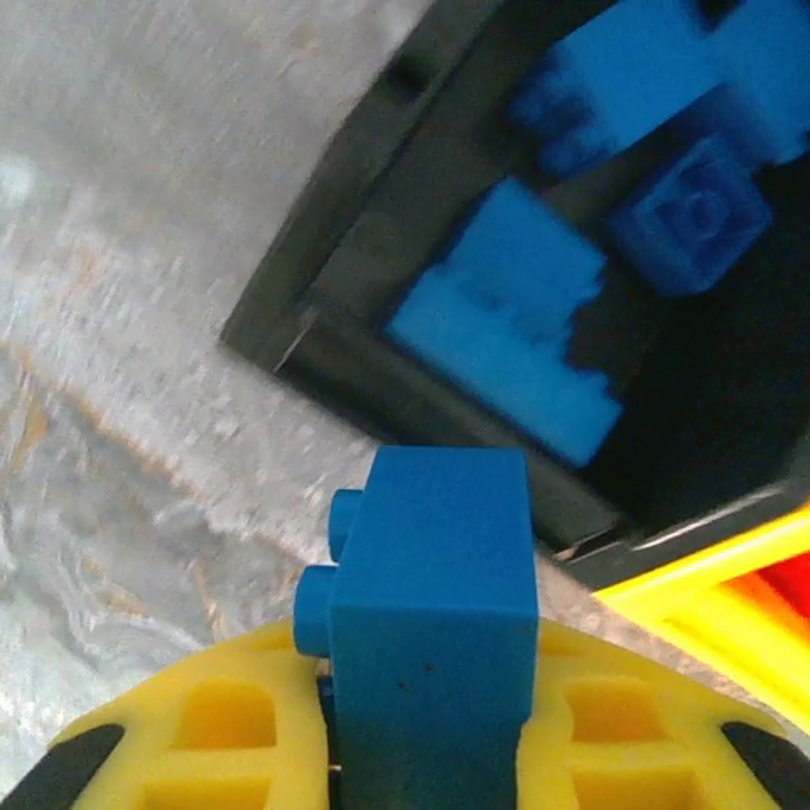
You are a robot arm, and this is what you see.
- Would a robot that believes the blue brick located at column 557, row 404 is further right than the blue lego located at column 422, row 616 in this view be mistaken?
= no
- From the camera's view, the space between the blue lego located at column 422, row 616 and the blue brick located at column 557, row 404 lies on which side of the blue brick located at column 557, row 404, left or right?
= left
